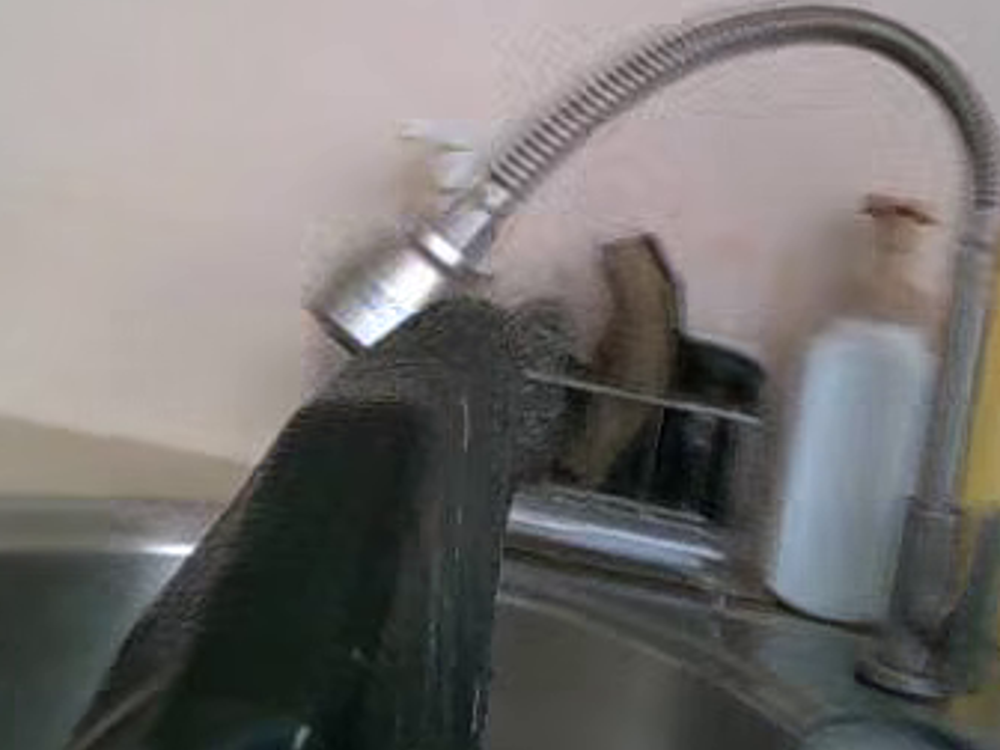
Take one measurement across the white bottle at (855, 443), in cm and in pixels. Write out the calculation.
Real size ~ 18.9 cm
Edge pixels: (819, 618), (905, 204)
Apparent size = sqrt((905 - 819)**2 + (618 - 204)**2) = 423 px
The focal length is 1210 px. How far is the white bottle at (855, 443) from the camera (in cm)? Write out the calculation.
Depth = focal length * real size / apparent size = 1210 * 18.9 / 423 = 54.1 cm
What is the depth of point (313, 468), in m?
0.067
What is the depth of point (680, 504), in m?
0.540
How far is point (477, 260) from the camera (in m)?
0.372
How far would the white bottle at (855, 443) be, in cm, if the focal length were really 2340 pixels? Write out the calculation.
Depth = focal length * real size / apparent size = 2340 * 18.9 / 423 = 104.6 cm
